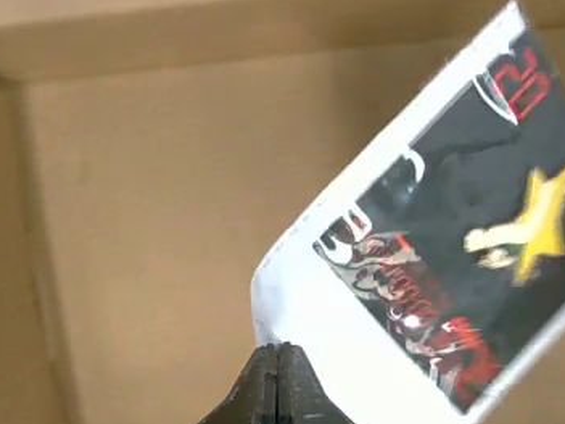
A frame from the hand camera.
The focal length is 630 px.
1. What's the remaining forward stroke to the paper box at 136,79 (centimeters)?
14.1
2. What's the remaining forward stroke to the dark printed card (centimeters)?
4.3
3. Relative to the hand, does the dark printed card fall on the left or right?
right
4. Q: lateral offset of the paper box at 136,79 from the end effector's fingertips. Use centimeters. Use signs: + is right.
-5.7
